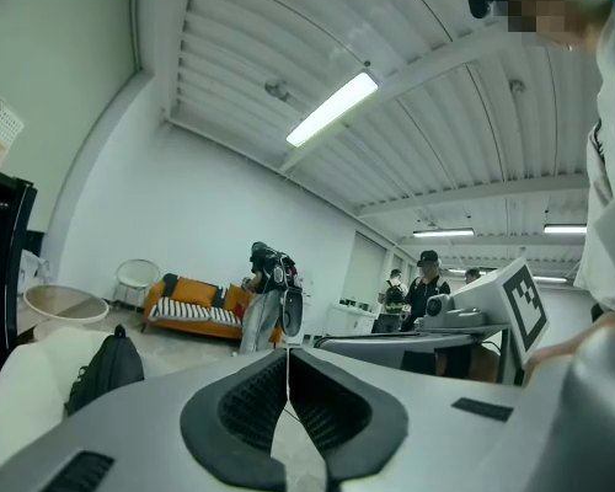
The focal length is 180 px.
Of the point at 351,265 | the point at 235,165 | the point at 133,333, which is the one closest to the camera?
the point at 133,333

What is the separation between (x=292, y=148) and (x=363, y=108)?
1.328 meters

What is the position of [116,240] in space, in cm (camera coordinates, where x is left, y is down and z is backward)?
(244.0, -11.0, -168.1)

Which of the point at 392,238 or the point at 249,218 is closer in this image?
the point at 249,218

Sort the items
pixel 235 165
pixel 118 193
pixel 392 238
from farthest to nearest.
pixel 392 238, pixel 235 165, pixel 118 193

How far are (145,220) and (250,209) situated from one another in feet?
5.047

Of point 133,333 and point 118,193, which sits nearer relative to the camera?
point 133,333

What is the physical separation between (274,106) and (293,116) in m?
0.253

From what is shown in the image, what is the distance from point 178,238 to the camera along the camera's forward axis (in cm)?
221.0

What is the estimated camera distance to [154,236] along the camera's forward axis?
6.598ft

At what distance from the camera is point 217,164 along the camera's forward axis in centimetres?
254.9

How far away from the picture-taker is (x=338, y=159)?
2.673 m

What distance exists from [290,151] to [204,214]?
162.1 centimetres

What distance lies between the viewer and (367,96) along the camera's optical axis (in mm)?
1253

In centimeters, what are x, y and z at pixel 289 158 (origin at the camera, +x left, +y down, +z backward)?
(25.6, -136.6, -273.5)

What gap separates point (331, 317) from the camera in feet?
11.756

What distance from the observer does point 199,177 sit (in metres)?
2.400

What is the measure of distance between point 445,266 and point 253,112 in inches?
237.79

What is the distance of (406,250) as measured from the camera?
509.6cm

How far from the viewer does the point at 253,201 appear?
2869 millimetres

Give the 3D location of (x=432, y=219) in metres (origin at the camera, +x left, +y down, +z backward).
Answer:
(-2.557, -0.558, -3.490)

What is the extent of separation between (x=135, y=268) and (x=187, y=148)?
1.898 meters

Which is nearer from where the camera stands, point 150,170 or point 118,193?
point 118,193
